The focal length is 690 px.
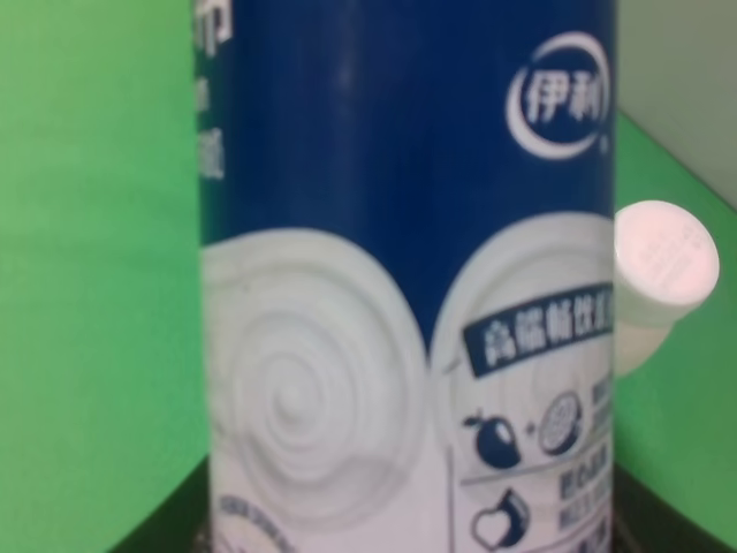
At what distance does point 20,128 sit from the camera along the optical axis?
36.3 centimetres

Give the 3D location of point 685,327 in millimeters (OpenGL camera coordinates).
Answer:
(178, -26, -390)

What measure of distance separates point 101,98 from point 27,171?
0.058 metres

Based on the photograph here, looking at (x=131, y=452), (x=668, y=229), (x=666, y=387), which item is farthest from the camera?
(x=666, y=387)

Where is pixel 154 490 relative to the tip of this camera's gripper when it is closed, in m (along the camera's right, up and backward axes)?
(-0.096, -0.060, -0.183)

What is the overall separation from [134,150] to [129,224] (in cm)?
4.4

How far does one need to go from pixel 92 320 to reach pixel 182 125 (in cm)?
12.0

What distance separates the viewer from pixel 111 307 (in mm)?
334

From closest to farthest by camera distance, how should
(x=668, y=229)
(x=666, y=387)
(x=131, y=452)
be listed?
(x=668, y=229) < (x=131, y=452) < (x=666, y=387)

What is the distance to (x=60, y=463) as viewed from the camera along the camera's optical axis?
0.991 feet

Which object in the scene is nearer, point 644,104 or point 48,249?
point 48,249

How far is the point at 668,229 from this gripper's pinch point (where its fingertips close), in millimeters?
142

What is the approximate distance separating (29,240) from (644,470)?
1.024 feet

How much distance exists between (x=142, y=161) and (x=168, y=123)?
28 millimetres

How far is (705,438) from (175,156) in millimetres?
317

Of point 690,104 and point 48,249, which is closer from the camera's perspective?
point 48,249

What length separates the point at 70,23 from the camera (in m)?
0.395

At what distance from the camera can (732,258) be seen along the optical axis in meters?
0.410

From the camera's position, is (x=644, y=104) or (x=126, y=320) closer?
(x=126, y=320)

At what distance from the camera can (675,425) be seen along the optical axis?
366 millimetres

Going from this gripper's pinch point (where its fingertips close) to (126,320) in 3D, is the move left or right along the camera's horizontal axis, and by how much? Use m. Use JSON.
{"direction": "left", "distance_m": 0.119}

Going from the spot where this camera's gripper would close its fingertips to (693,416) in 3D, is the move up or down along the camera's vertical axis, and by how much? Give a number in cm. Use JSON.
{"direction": "down", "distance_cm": 4.1}

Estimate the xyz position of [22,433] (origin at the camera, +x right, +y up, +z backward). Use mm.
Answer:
(-149, -66, -304)

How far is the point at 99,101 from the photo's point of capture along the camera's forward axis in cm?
37.8

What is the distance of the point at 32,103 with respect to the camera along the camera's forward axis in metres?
0.371

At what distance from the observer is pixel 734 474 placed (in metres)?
0.095

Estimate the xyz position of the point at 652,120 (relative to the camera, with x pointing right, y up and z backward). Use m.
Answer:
(0.172, 0.097, -0.421)
